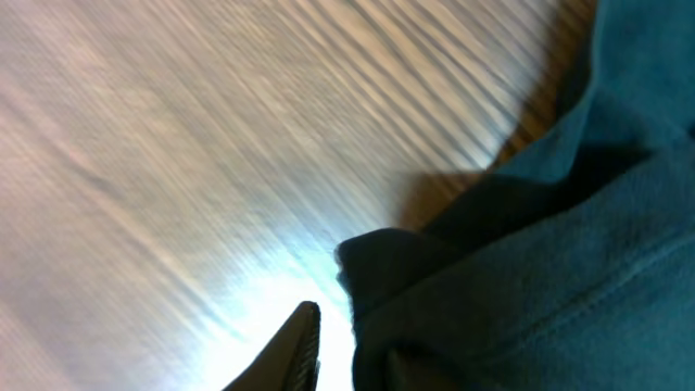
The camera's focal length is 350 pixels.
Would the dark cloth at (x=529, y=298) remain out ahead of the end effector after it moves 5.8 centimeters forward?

no

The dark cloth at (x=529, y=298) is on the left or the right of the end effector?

right

